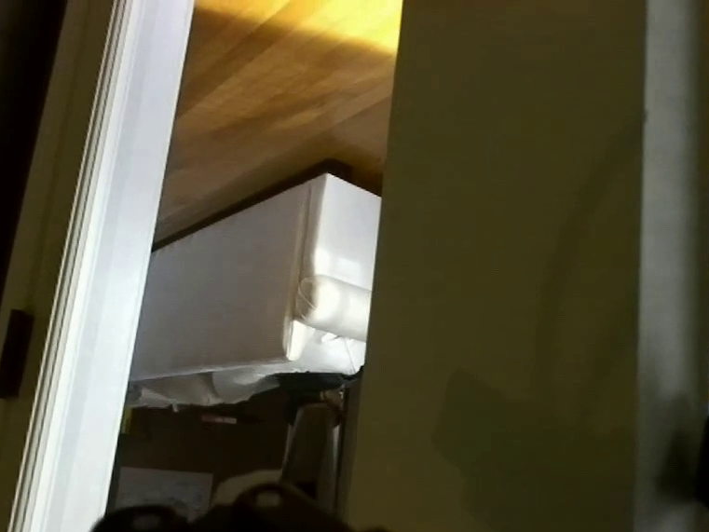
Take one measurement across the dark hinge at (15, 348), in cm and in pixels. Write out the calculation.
True span ≈ 10.6 cm
Opposite edges: (4, 398), (24, 311)
Span in the image = √((24 − 4)² + (398 − 311)²) = 89 px
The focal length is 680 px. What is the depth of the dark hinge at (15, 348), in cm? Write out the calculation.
Distance from the camera = focal length × true span ÷ span in the image = 680 × 10.6 ÷ 89 = 81.0 cm
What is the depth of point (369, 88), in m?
2.44
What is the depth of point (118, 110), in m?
0.90
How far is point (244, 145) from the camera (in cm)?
300.8
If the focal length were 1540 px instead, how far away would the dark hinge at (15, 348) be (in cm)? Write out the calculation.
Distance from the camera = focal length × true span ÷ span in the image = 1540 × 10.6 ÷ 89 = 183.4 cm
